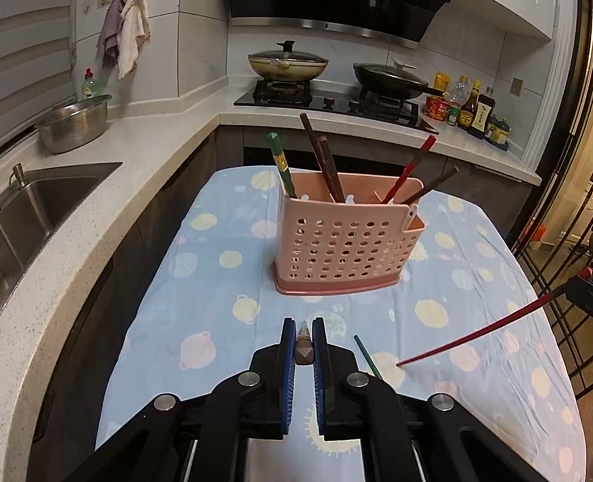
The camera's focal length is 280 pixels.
For this image, is the spot at (456,131) less than 200cm away from the camera? Answer: yes
For this image, is the spot at (303,226) less than 10cm away from the camera? Answer: no
For this image, is the spot at (259,221) less than 31cm away from the camera? Answer: no
For this image, is the spot at (355,246) less than 50cm away from the camera? Answer: yes
For this image, is the spot at (492,229) less than 23cm away from the camera? Answer: no
For this image, is the spot at (490,251) less than 70cm away from the camera? Answer: yes
